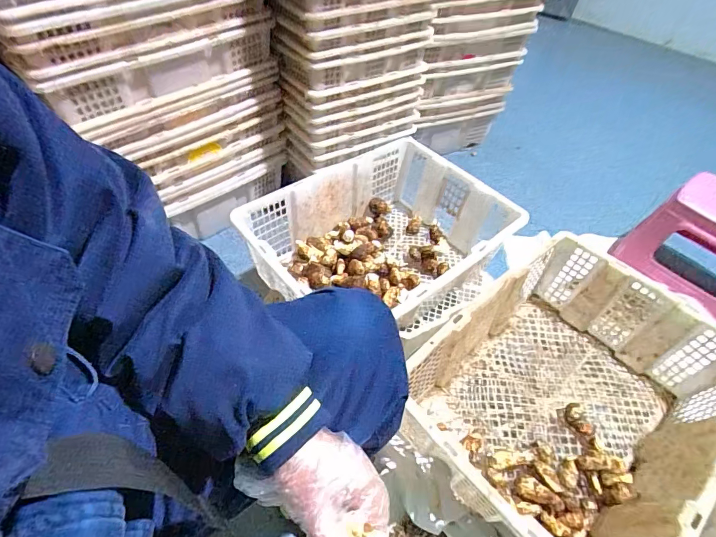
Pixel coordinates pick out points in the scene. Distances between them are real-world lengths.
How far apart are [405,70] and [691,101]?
47.52 inches

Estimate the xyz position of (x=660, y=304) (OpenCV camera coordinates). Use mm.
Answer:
(498, 59, 651)

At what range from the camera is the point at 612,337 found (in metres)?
0.737

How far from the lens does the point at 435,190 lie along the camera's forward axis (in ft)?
3.032

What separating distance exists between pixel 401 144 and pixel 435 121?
0.440 metres

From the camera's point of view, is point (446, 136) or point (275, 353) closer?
point (275, 353)

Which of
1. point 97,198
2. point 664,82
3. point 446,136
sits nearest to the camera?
point 97,198

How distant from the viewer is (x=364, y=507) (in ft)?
0.993

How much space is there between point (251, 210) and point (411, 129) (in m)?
0.618

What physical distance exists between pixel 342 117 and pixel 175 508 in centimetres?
89.6

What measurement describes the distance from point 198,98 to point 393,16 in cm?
46.8

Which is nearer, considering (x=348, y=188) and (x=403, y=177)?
(x=348, y=188)

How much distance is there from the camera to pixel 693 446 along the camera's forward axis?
0.534m

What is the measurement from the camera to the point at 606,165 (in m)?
1.499

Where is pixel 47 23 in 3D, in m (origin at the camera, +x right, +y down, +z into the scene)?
(-0.489, -0.386, 0.624)

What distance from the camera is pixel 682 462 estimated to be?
53.1 centimetres

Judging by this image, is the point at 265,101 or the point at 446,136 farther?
the point at 446,136

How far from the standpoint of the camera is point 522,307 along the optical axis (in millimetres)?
802

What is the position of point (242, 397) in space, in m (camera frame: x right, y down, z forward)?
(-0.083, 0.092, 0.283)

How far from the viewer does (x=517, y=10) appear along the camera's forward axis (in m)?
1.047

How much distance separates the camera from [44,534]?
19.6 centimetres

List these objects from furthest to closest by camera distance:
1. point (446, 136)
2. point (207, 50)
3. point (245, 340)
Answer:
point (446, 136) > point (207, 50) > point (245, 340)

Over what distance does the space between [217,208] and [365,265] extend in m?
0.490
